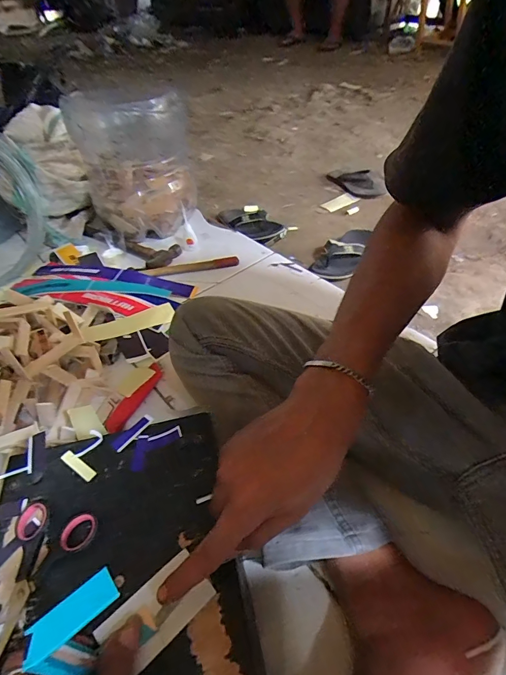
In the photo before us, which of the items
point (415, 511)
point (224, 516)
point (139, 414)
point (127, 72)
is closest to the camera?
point (224, 516)

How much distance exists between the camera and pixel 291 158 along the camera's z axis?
1.589 m

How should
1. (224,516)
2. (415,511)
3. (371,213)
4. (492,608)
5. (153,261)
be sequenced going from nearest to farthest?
(224,516) < (492,608) < (415,511) < (153,261) < (371,213)

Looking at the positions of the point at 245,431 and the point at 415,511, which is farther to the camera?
the point at 415,511

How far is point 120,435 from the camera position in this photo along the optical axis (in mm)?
400

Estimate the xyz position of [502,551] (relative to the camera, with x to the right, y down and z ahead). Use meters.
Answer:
(0.193, 0.166, 0.302)

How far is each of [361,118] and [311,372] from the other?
1957mm

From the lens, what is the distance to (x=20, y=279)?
821 millimetres

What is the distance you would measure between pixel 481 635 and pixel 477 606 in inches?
0.88

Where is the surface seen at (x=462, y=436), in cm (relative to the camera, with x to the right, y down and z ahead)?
(19.6, 9.2, 36.5)

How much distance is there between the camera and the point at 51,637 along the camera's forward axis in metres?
0.199

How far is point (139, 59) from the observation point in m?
2.172

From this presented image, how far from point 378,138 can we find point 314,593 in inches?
66.47

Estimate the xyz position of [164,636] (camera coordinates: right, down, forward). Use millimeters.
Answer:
(-64, 215, 281)

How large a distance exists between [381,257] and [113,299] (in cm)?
50.9

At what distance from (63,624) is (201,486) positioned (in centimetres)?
16.2

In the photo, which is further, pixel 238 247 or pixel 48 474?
pixel 238 247

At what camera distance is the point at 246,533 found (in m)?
0.270

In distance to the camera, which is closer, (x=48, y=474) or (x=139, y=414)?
(x=48, y=474)

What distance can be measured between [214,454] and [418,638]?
23.1cm

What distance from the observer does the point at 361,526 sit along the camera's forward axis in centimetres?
39.2

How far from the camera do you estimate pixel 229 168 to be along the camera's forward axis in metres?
1.457

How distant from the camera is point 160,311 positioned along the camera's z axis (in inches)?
27.59
